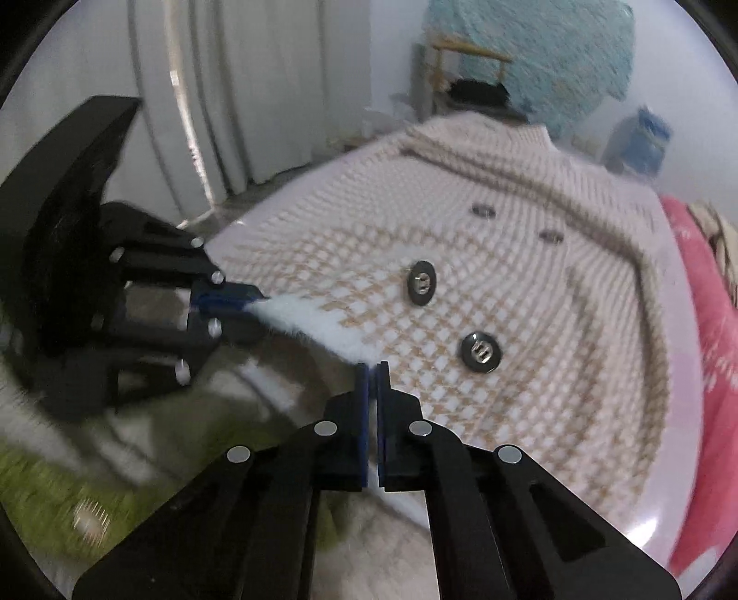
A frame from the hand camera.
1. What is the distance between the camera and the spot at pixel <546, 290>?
From the lens, the spot at pixel <546, 290> is about 212 mm away.
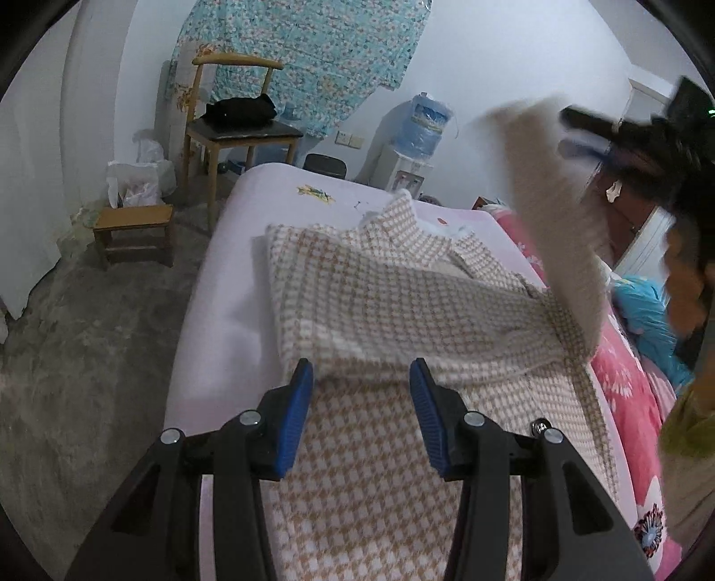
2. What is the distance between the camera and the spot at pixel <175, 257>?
From the lens, the spot at pixel <175, 257> is about 828 mm away.
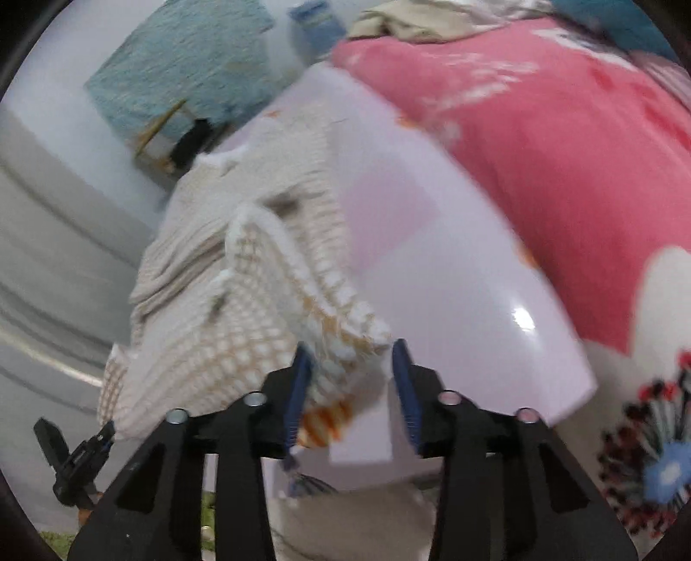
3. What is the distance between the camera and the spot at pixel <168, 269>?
From the lens, the spot at pixel <168, 269> is about 275 mm away.
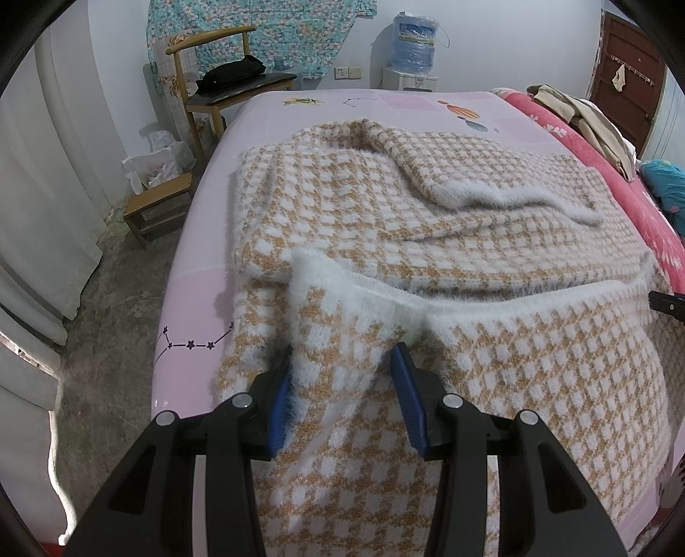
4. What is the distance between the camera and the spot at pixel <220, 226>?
From the lens, the spot at pixel <220, 226> is about 183 mm away.
